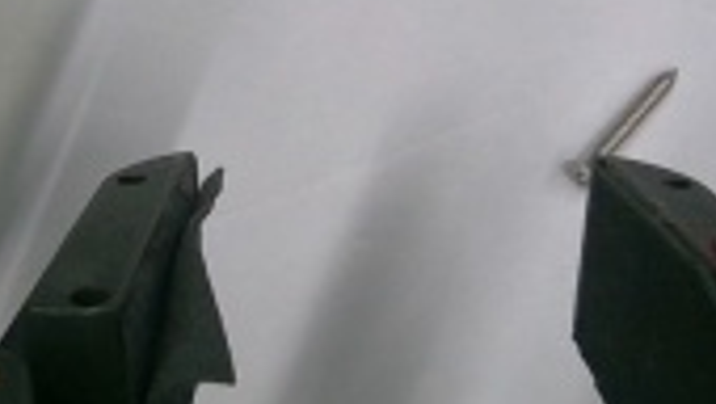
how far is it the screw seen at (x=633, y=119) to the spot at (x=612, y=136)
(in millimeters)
around 4 mm
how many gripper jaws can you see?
two
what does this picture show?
a close-up from a gripper's camera, with two dark jaws spread apart over a pale surface and a small metal screw or nail near the right one.
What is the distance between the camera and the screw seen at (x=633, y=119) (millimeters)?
around 148 mm
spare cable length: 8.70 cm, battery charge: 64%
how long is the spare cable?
8.70 cm
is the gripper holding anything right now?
no, the jaws are open with nothing gripped between them.
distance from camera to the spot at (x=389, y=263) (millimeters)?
around 146 mm
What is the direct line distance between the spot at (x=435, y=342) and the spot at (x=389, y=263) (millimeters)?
around 15 mm
